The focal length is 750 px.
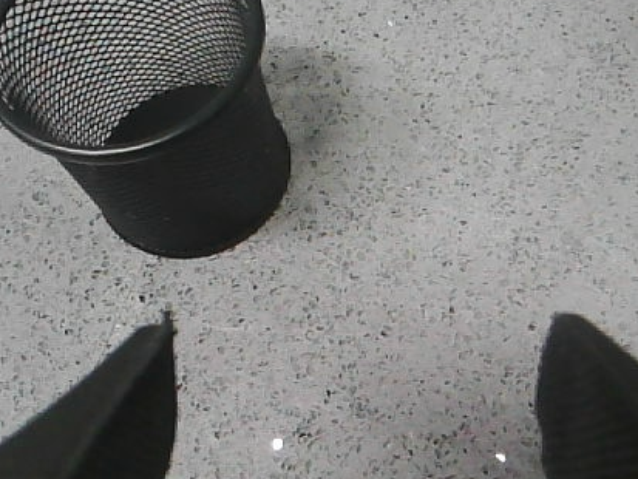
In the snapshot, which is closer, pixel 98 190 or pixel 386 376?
pixel 98 190

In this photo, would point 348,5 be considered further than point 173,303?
Yes

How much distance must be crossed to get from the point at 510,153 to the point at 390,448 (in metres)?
0.128

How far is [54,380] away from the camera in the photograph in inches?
11.80

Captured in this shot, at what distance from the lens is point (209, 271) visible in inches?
12.17

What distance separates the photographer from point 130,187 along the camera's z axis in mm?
250

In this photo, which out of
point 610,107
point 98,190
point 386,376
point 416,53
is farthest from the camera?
point 416,53

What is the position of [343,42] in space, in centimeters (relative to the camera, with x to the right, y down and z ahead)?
(1.1, -9.1, 34.3)

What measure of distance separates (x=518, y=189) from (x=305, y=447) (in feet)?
0.430

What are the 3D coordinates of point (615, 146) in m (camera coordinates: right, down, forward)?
(0.124, -0.039, 0.309)

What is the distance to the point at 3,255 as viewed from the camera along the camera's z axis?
0.321m

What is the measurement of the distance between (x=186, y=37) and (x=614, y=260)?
0.192 m

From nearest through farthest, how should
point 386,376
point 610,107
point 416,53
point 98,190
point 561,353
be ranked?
point 561,353 → point 98,190 → point 386,376 → point 610,107 → point 416,53

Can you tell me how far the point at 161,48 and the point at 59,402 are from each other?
241 mm

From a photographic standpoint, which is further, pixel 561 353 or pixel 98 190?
pixel 98 190

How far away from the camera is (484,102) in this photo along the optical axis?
0.324 m

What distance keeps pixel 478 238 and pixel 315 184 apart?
0.071m

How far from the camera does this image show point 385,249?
304 millimetres

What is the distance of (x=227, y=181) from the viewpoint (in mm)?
268

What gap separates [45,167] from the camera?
1.095ft

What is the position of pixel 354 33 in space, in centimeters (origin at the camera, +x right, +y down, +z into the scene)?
(1.6, -9.6, 34.4)

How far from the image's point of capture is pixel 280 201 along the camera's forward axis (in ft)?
1.037

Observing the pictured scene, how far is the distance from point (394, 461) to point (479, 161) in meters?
0.124
